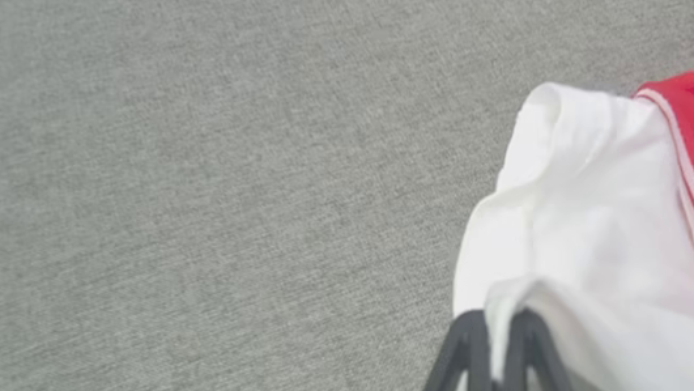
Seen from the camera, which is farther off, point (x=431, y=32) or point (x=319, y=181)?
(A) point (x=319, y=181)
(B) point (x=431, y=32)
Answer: (B)
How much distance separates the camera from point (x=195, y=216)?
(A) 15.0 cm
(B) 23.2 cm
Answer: (B)
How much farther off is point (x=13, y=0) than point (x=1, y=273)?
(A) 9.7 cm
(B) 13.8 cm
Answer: (A)
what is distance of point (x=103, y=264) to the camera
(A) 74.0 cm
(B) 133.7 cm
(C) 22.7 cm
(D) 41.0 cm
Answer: (C)
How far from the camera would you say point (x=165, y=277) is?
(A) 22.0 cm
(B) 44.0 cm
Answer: (A)
